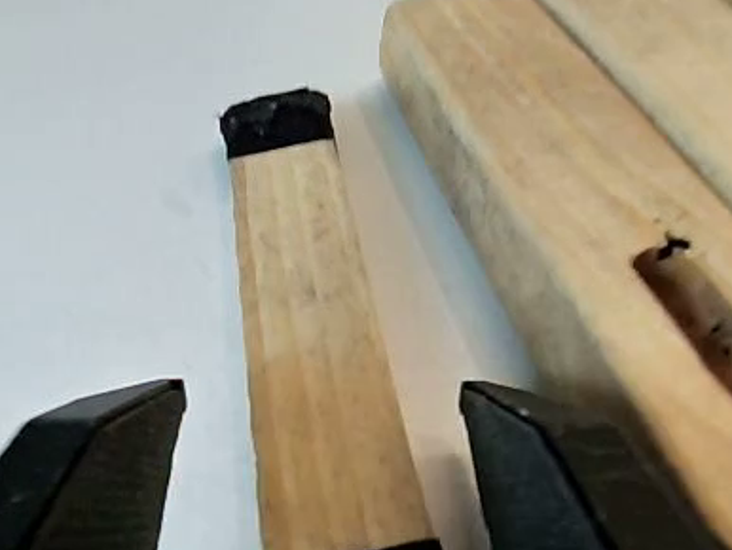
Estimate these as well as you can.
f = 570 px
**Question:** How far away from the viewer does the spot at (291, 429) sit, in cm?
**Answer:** The distance from the camera to the spot at (291, 429) is 9.8 cm.

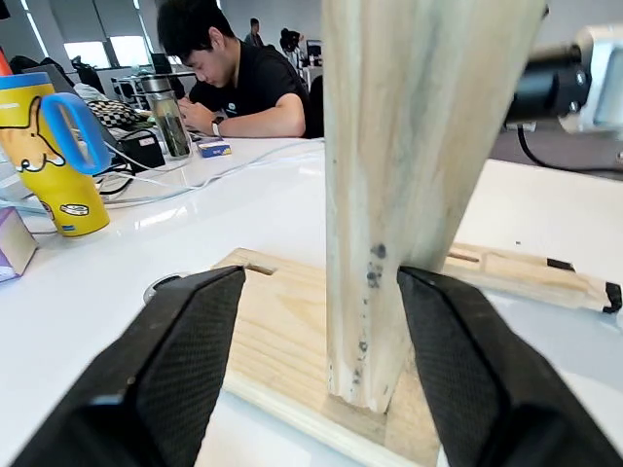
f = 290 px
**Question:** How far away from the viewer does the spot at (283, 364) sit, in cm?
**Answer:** The distance from the camera to the spot at (283, 364) is 20.8 cm.

